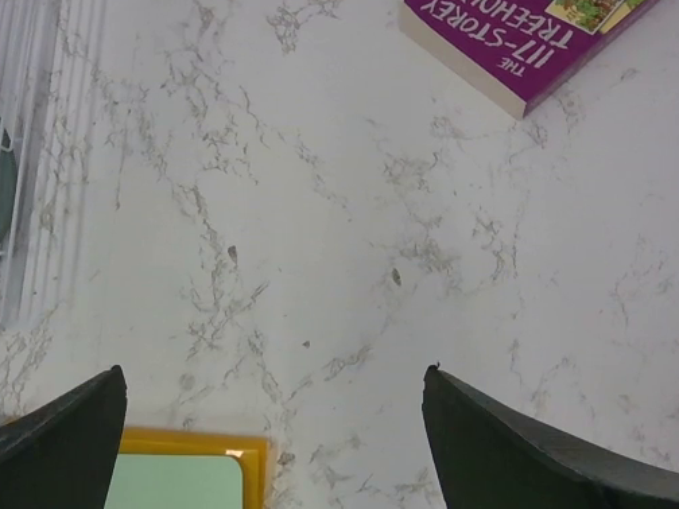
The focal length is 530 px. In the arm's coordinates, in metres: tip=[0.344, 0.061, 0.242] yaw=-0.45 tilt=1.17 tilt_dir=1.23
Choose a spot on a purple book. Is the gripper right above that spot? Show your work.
Purple book: pixel (516, 39)
Where the gripper would land: (365, 432)
Gap right in the image ≈ 0.127 m
Gap up in the image ≈ 0.267 m
Image right, in the arm's axes = (cos(yaw), sin(yaw)) = (cos(-0.45), sin(-0.45)) = (0.900, -0.435)
Image up, in the arm's axes = (-sin(yaw), cos(yaw)) = (0.435, 0.900)
Move = gap right · image right + gap up · image up = 0.127 · (0.900, -0.435) + 0.267 · (0.435, 0.900) = (0.230, 0.185) m
New position = tip + move = (0.344, 0.061) + (0.230, 0.185) = (0.574, 0.246) m
Length of the move = √(0.230² + 0.185²) = 0.295 m
Lined up (within 0.02 m)? 0.295 ≥ 0.02, so no
